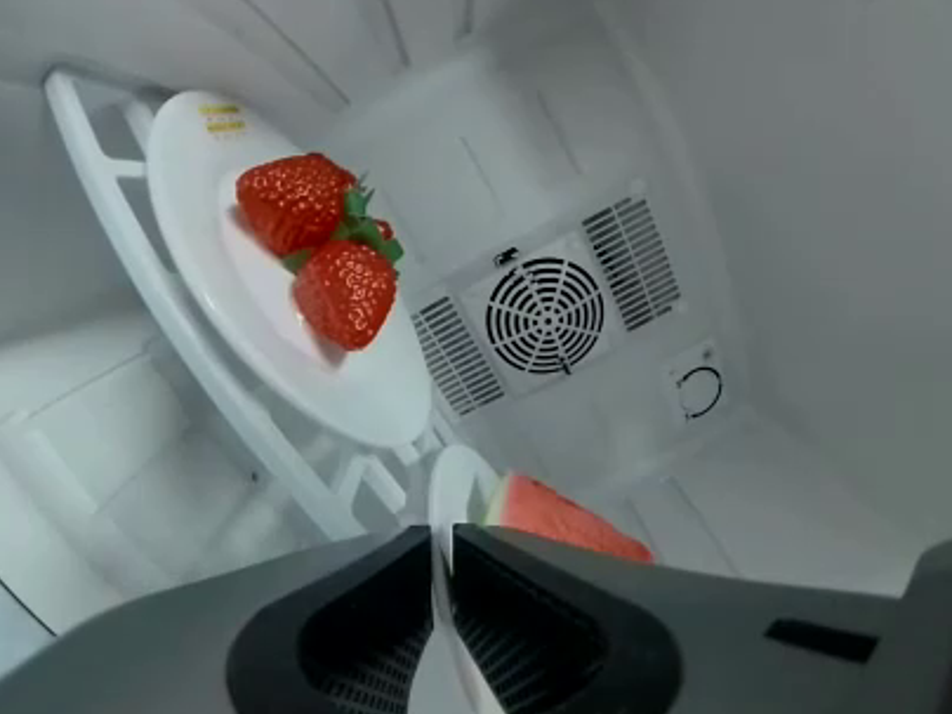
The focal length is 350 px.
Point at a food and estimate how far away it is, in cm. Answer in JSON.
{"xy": [345, 286], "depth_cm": 9.8}
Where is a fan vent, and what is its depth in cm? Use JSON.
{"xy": [623, 234], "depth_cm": 20.8}
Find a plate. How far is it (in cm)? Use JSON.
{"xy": [225, 281], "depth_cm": 7.5}
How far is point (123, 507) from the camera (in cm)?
15.3
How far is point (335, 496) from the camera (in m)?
0.091
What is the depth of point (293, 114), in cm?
15.1
